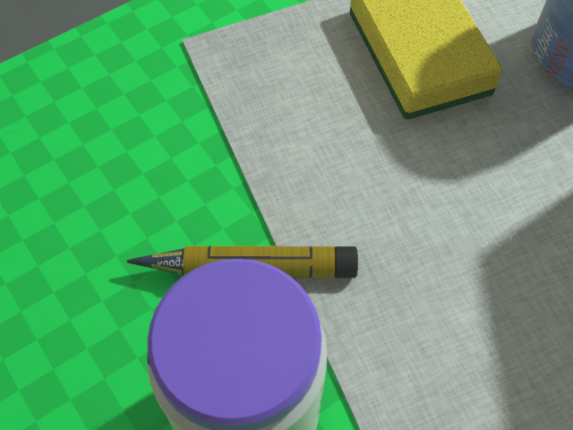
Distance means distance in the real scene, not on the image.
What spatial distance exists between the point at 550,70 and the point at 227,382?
1.016 feet

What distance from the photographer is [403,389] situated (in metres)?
0.388

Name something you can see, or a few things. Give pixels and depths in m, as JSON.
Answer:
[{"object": "marker", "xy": [273, 255], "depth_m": 0.405}]

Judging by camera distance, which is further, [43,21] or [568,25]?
[43,21]

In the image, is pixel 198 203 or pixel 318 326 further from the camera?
pixel 198 203

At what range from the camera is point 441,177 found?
0.449m

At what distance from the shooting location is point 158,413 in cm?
38.5

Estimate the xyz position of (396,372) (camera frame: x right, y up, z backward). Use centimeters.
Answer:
(5.6, -8.0, -39.3)

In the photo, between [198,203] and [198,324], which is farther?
[198,203]

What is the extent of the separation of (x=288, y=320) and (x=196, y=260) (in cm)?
12.7

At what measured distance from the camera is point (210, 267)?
29.9 cm

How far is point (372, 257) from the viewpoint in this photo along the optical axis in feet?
1.391

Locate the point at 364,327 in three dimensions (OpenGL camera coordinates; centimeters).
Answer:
(4.1, -5.9, -40.4)

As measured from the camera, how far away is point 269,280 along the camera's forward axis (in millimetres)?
296

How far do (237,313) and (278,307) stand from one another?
16 millimetres

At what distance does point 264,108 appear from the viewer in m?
0.473

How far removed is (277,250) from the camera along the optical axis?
407 millimetres

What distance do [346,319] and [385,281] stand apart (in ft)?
0.102
